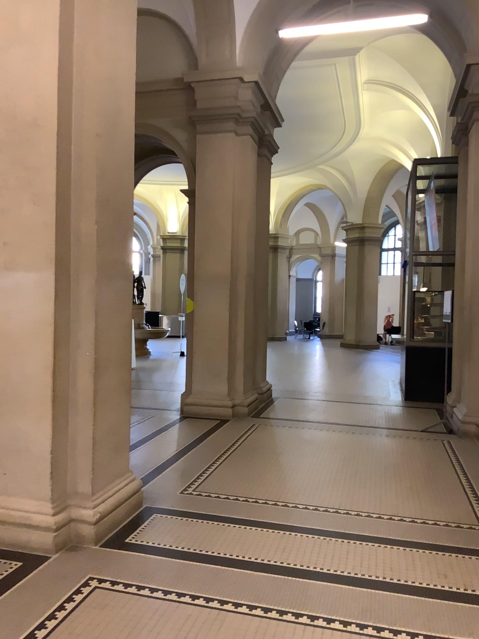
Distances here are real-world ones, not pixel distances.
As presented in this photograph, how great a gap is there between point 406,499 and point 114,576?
239 centimetres

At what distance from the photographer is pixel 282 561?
10.6 feet

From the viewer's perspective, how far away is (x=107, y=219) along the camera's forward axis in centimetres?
359

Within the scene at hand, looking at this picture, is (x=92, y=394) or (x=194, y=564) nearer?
(x=194, y=564)

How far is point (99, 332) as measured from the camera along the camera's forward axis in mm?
3574

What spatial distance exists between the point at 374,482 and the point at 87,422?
257 centimetres

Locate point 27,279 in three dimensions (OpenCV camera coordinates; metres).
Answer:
(-1.36, -0.21, 3.43)

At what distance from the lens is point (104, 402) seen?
365cm

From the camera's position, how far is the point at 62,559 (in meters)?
3.19

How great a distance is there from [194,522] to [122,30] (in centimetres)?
355

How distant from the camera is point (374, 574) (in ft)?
10.2

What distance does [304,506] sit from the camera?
4.09 m

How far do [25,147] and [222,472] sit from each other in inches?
123

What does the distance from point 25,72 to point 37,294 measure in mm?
1418

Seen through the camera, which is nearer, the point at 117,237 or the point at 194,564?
the point at 194,564

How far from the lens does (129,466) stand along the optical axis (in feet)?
15.7

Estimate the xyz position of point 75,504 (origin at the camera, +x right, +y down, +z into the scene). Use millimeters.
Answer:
(-1061, 1242, 3438)

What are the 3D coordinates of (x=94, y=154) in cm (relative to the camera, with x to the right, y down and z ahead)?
(-95, -105, 352)

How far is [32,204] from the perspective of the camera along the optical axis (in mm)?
3404

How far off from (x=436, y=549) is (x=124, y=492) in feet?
7.10
